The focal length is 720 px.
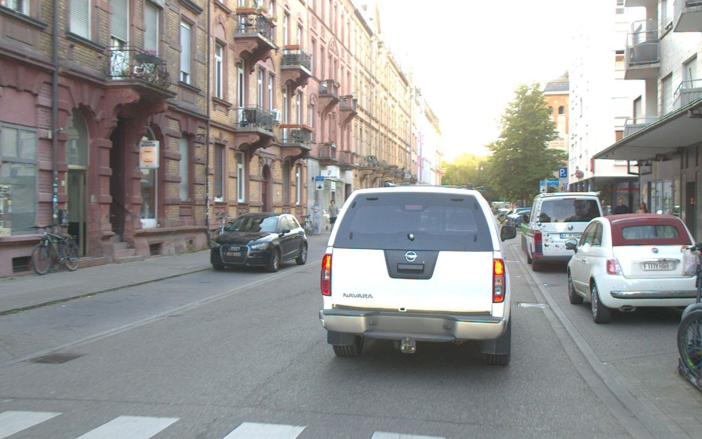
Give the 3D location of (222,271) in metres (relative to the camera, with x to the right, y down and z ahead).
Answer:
(-3.13, 1.21, 17.56)

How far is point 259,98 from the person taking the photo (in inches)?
1270

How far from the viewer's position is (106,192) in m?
18.8

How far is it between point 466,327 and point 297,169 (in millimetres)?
32151

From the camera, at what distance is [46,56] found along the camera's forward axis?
53.5 feet

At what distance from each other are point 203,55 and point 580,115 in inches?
1383

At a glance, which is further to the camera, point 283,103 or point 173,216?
point 283,103

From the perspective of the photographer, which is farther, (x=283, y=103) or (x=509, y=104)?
(x=509, y=104)

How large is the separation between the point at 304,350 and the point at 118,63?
14.4 meters

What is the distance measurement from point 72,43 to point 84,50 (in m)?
0.60

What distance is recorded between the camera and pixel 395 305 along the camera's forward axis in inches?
259

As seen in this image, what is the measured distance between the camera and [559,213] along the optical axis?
18.7 metres

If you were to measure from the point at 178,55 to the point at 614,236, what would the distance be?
1686 centimetres

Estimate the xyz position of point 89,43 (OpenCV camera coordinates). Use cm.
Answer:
(-645, -415, 1773)

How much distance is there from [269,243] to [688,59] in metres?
14.6

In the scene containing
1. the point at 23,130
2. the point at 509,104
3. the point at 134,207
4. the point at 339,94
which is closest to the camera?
the point at 23,130

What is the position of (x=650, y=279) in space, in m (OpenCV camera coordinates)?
(4.11, 0.79, 10.03)

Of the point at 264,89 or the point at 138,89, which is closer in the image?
the point at 138,89

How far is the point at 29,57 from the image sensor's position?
50.9 ft

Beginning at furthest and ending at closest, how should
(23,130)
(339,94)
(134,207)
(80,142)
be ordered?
(339,94), (134,207), (80,142), (23,130)

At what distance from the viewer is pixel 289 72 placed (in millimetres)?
35092

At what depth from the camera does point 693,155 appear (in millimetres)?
23921

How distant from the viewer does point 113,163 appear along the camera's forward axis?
2036 centimetres
